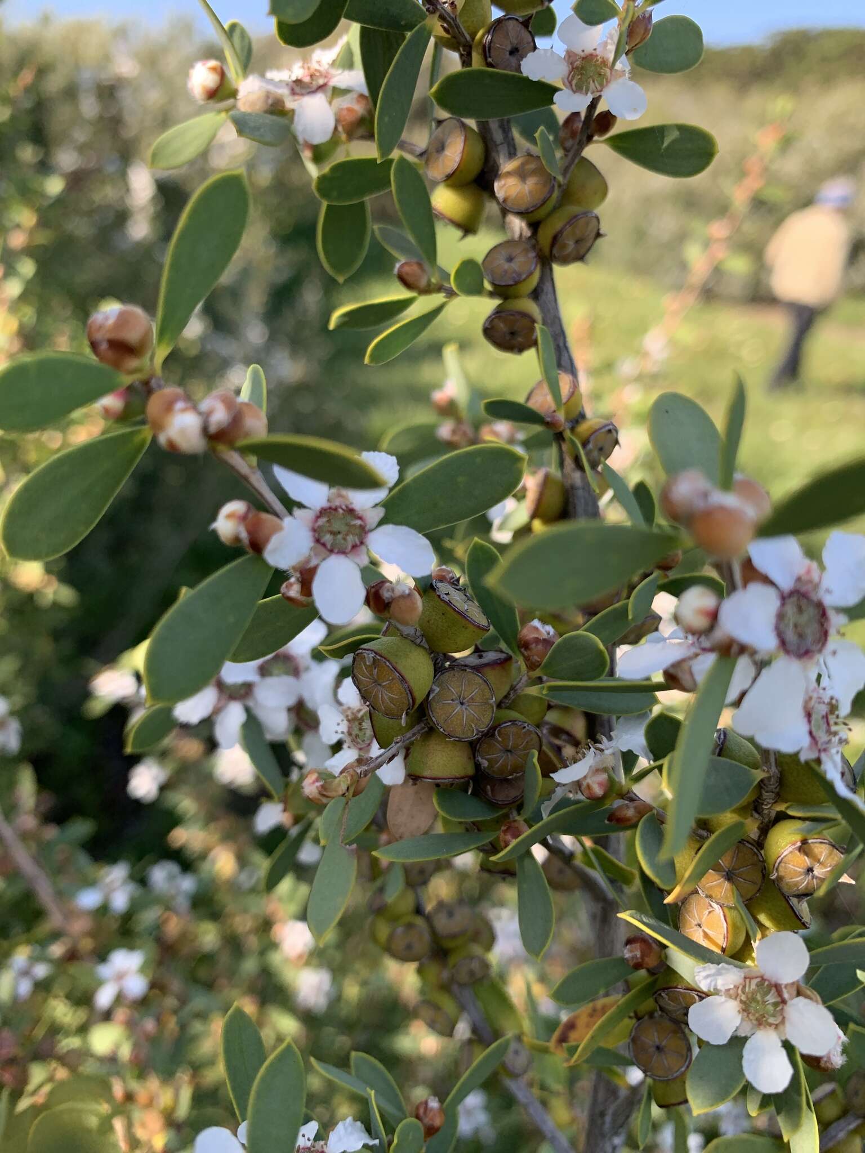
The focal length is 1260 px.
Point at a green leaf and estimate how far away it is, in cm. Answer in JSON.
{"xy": [693, 753], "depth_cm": 12.1}
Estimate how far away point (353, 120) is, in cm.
18.7
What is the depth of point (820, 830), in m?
0.15
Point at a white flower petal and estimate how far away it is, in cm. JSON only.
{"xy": [776, 708], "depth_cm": 13.0}
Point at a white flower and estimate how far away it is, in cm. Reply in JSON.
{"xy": [343, 537], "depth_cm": 15.1}
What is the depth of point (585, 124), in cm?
17.9
